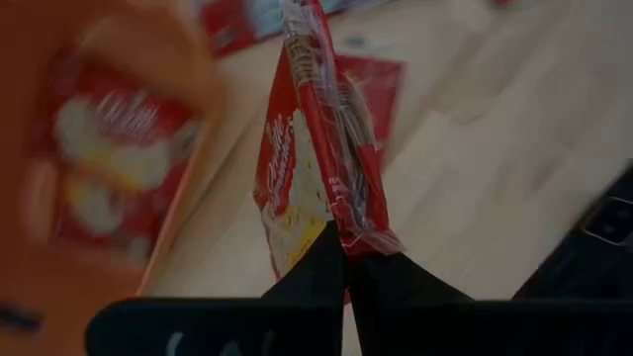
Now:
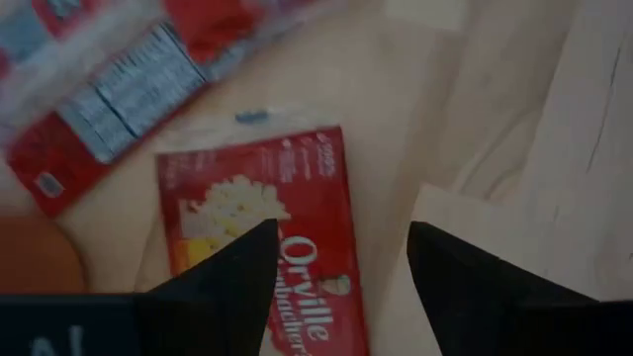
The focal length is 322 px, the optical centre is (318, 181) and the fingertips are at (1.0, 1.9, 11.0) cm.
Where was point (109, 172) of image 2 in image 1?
[256, 44]
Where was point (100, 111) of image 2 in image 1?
[267, 7]
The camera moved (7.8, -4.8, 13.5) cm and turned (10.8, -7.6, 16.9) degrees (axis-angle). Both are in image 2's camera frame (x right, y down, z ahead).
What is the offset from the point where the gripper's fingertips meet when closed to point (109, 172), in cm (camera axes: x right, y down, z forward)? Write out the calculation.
In image 1: (256, 44)
Lens distortion: small
Without the rotation = (256, 44) rotated by (-10.8, 7.6, -16.9) degrees = (275, 128)
Shift in x = 275 − 109 = 166 px
Pixels from centre = 275 − 318 = -43 px
Depth = (focal length × move right − pixels from centre × move ahead) / shift = (322 × 7.8 − (-43) × 13.5) / 166 = (2511.6 − (-580.5)) / 166 = 3092.1 / 166 = 18.6 cm
Right of the camera ≈ -12.3 cm
Down from the camera ≈ -0.5 cm
From the fingertips = (right, down, depth) − fingertips = (-12.3, -0.5, 18.6) − (1.0, 1.9, 11.0) = (-13.3, -2.4, 7.6) cm
Would the fingertips close on that exact spot? no
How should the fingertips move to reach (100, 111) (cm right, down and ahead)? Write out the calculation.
In image 1: (267, 7)
Lens distortion: small
Without the rotation = (267, 7) rotated by (-10.8, 7.6, -16.9) degrees = (276, 95)
Shift in x = 276 − 100 = 176 px
Pixels from centre = 276 − 318 = -42 px
Depth = (focal length × move right − pixels from centre × move ahead) / shift = (322 × 7.8 − (-42) × 13.5) / 176 = (2511.6 − (-567)) / 176 = 3078.6 / 176 = 17.5 cm
Right of the camera ≈ -12.0 cm
Down from the camera ≈ -3.9 cm
From the fingertips = (right, down, depth) − fingertips = (-12.0, -3.9, 17.5) − (1.0, 1.9, 11.0) = (-13.0, -5.8, 6.5) cm
Would the fingertips close on that exact spot? no
